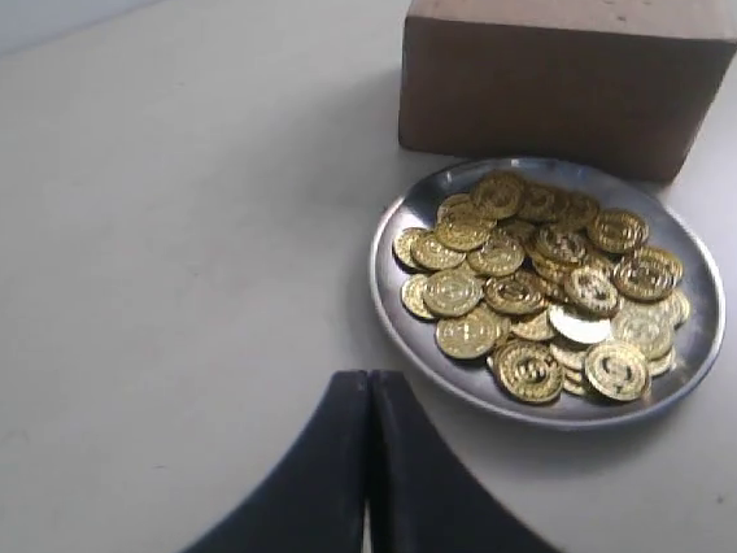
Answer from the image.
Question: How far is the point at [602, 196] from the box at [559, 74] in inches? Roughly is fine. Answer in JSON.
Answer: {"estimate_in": 3}

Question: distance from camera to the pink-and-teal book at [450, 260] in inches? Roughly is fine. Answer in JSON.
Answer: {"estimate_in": null}

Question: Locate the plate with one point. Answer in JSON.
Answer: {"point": [397, 305]}

